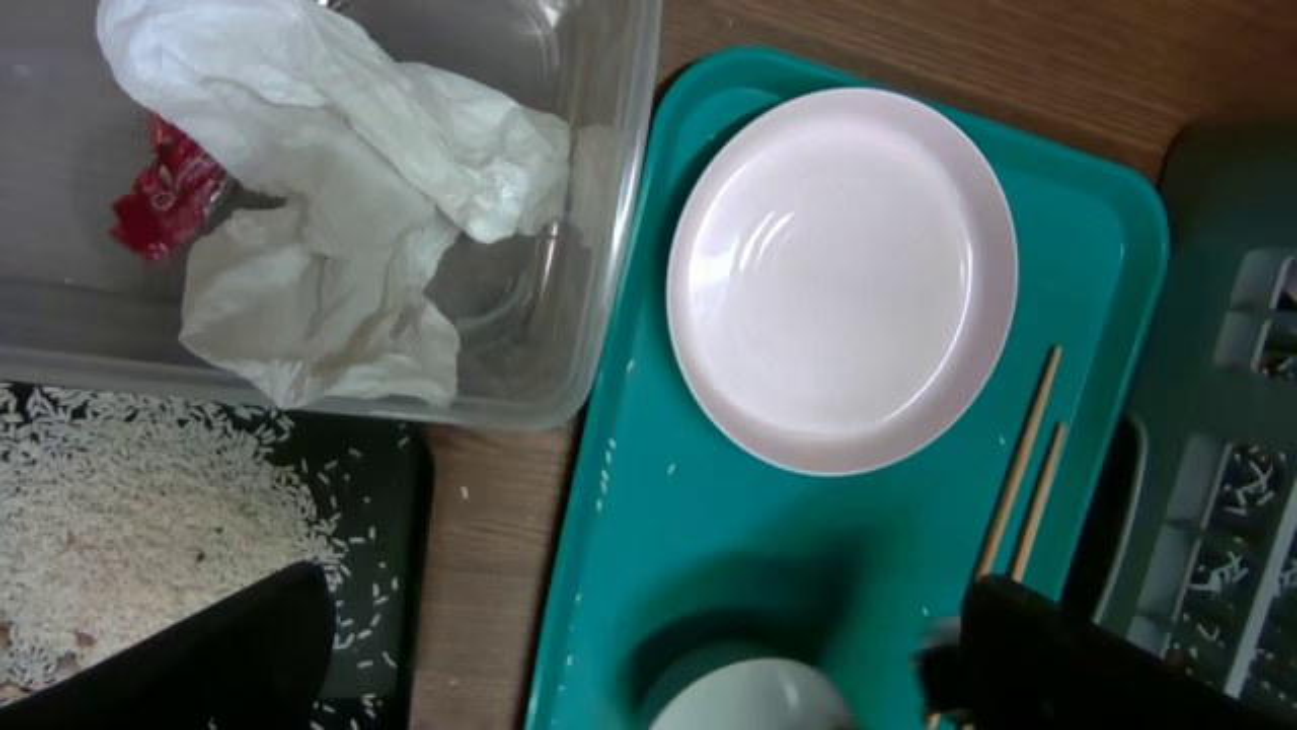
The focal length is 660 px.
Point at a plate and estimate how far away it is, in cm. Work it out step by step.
Pixel: (844, 264)
Endpoints: (842, 90), (842, 473)
Size in pixels = 473 - 90 = 383 px
Physical size ≈ 18.6 cm
Depth = focal length * physical size / size in pixels = 660 * 18.6 / 383 = 32.1 cm
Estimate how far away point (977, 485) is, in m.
0.378
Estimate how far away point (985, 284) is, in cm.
34.1
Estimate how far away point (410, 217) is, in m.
0.244
